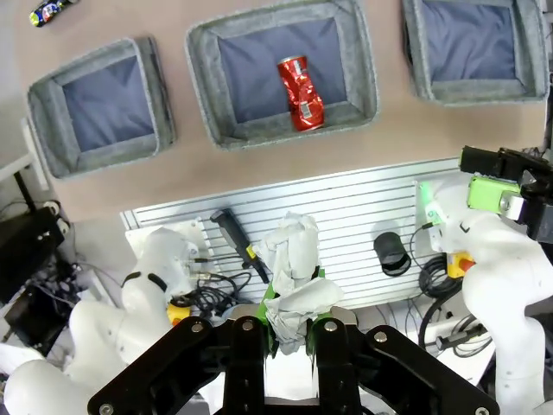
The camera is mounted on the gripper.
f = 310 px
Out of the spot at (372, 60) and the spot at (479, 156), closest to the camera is the spot at (479, 156).
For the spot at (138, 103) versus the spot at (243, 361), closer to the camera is the spot at (243, 361).
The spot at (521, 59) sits forty-five centimetres from the camera.
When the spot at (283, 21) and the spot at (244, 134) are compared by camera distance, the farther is the spot at (244, 134).
